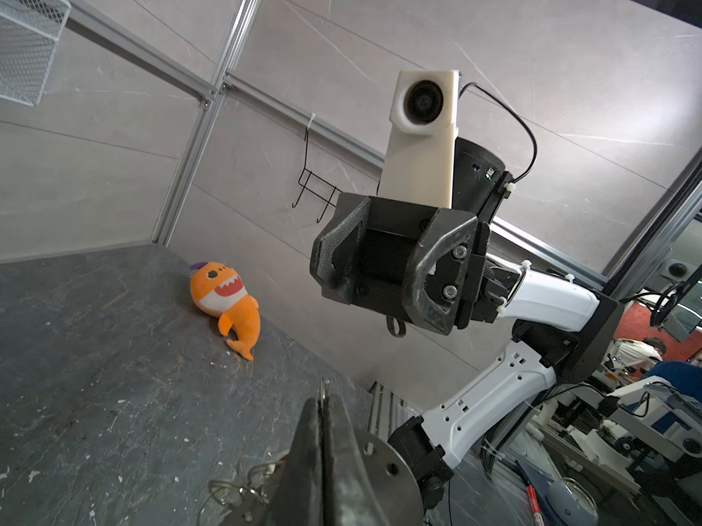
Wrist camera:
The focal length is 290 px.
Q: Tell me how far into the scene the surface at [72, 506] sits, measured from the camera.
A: 11.3 inches.
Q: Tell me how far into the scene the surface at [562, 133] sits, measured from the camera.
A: 25.7 inches.
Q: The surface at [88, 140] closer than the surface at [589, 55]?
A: Yep.
